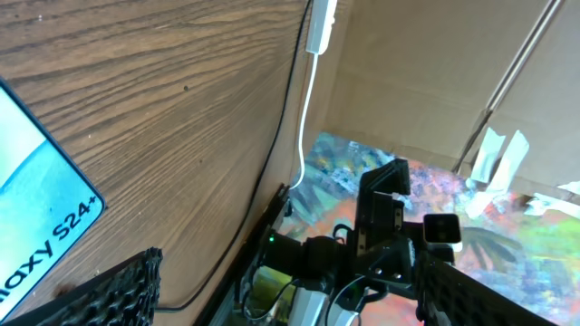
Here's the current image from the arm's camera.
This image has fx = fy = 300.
1. Work out how far left or right the phone at <51, 199> is from the claw. (in cm)
left by 10.7 centimetres
2. Give the depth of the phone at <51, 199> relative to the camera. (in cm)
roughly 13.1 centimetres
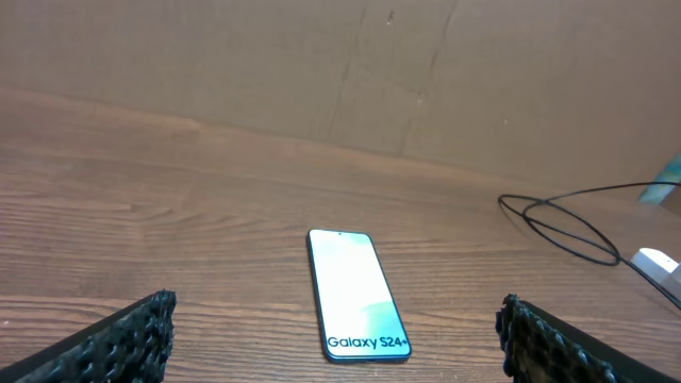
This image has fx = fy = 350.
3. Work out how far left or right the phone at <360, 320> is from the claw. (in cm)
right by 1.7 centimetres
4. Give the depth of the phone at <360, 320> relative to the camera. (in cm)
roughly 29.8 centimetres
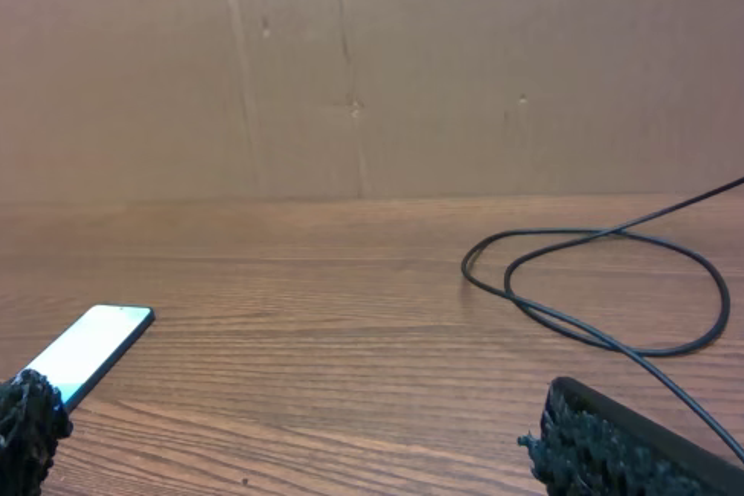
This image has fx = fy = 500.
5. Work out how far left or right the phone at <75, 360> is from the claw. (in cm)
left by 19.5 centimetres
6. Give the depth of the phone at <75, 360> relative to the camera. (in cm)
roughly 41.7 centimetres
